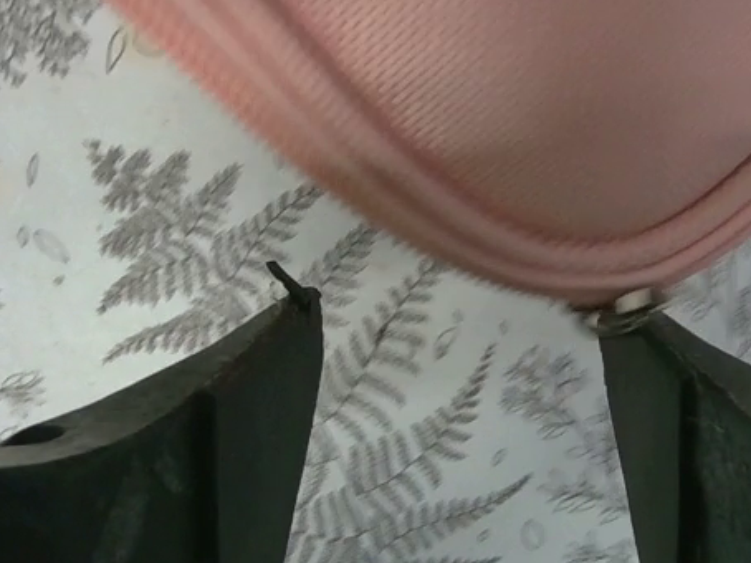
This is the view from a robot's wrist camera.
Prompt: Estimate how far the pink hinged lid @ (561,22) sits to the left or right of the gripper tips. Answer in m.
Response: 0.012 meters right

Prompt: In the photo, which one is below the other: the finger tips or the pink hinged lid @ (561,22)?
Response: the finger tips

